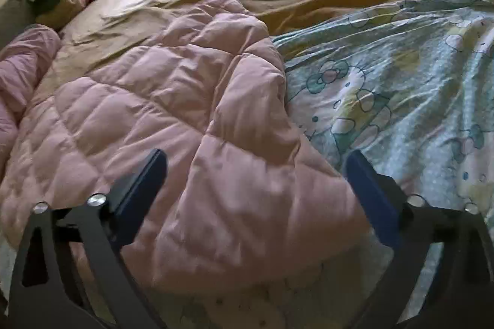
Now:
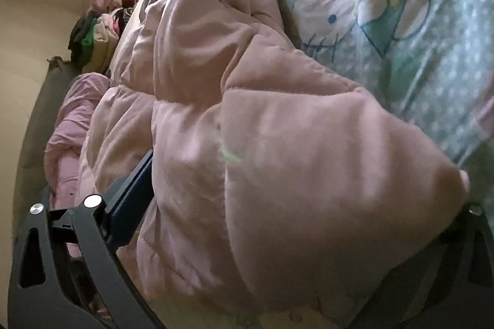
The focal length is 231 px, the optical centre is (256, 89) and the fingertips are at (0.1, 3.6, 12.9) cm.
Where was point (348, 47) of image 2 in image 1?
[320, 141]
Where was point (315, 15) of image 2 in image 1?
[304, 112]
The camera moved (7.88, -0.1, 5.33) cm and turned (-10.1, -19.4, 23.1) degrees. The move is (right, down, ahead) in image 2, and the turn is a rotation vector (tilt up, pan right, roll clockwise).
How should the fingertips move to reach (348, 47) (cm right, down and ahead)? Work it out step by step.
Match in image 1: (320, 141)
Lens distortion: small
Without the rotation = (320, 141) rotated by (10.1, 19.4, -23.1) degrees = (424, 54)
Shift in x = 424 - 348 = 76 px
Pixels from centre = 424 - 256 = 168 px
Depth = (focal length × move right - pixels from centre × move ahead) / shift = (231 × 7.88 - 168 × 5.33) / 76 = (1820.28 - 895.44) / 76 = 924.84 / 76 = 12.2 cm
Right of the camera ≈ 5.2 cm
Down from the camera ≈ -2.4 cm
From the fingertips = (right, down, depth) - fingertips = (5.2, -2.4, 12.2) - (0.1, 3.6, 12.9) = (5.1, -6.0, -0.7) cm
Is that point where the fingertips would close? no
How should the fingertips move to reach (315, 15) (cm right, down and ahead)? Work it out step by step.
Match in image 1: (304, 112)
Lens distortion: small
Without the rotation = (304, 112) rotated by (10.1, 19.4, -23.1) degrees = (392, 31)
Shift in x = 392 - 315 = 77 px
Pixels from centre = 392 - 256 = 136 px
Depth = (focal length × move right - pixels from centre × move ahead) / shift = (231 × 7.88 - 136 × 5.33) / 77 = (1820.28 - 724.88) / 77 = 1095.4 / 77 = 14.2 cm
Right of the camera ≈ 3.9 cm
Down from the camera ≈ -4.9 cm
From the fingertips = (right, down, depth) - fingertips = (3.9, -4.9, 14.2) - (0.1, 3.6, 12.9) = (3.8, -8.5, 1.3) cm
Is that point where the fingertips would close? no
